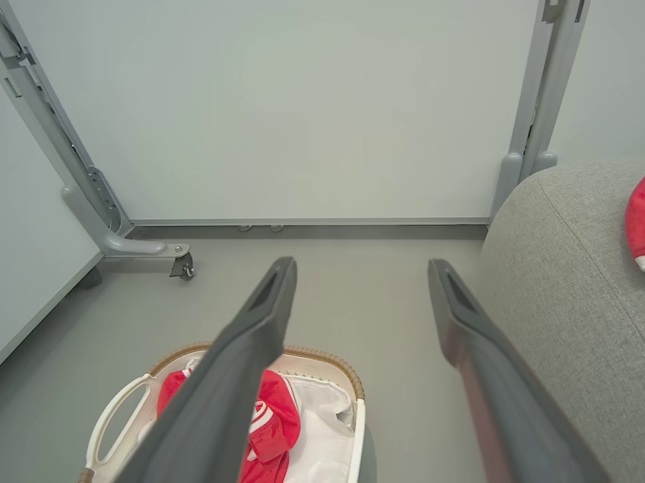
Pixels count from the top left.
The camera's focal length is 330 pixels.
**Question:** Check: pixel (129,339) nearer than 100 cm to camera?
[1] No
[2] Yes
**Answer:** [2] Yes

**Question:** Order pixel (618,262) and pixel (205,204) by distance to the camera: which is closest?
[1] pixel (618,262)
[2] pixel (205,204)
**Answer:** [1] pixel (618,262)

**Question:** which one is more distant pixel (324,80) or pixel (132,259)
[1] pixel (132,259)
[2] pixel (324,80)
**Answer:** [1] pixel (132,259)

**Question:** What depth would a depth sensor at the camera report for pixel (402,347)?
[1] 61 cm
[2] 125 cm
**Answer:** [1] 61 cm

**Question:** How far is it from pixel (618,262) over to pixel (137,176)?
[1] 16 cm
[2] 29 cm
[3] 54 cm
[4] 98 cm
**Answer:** [4] 98 cm

